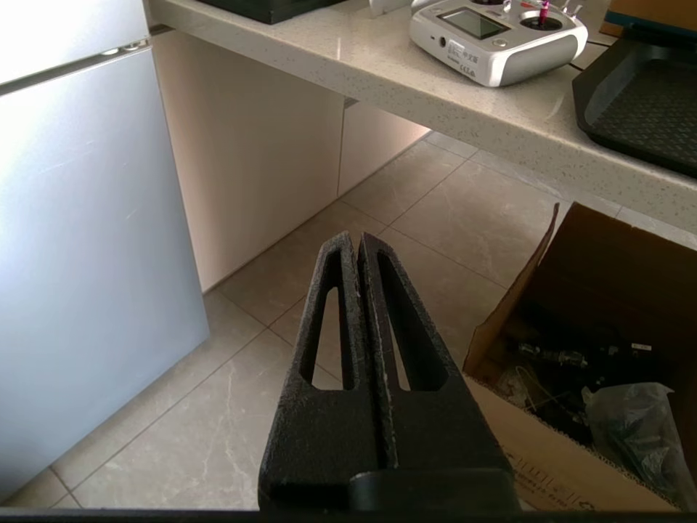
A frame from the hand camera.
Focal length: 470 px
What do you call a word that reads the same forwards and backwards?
A word that reads the same in both directions is called a palindrome.

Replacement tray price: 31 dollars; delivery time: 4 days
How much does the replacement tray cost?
The replacement tray costs 31 dollars.

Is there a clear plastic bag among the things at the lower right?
Yes, there is one.

What's the camera's distance to the tiled floor seen at (x=431, y=217), in cm?
178.2 cm

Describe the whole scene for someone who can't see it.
A black two-fingered gripper points forward over a floor of beige tiles, with a pale silver-grey cabinet or appliance on the left. A speckled light counter runs across the top, holding a white remote controller and a black tray. At the lower right, an open cardboard box holds dark parts and a plastic bag.

Which object has the greater depth, the point at (x=385, y=99) or the point at (x=209, y=471)?
The point at (x=209, y=471)

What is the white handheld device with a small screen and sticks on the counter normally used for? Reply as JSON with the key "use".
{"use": "controlling a remote-controlled vehicle or aircraft, such as a drone"}

Tell me how far into the scene the open cardboard box seen at (x=640, y=291) sits, measured from the camera. [cm]
129.7 cm

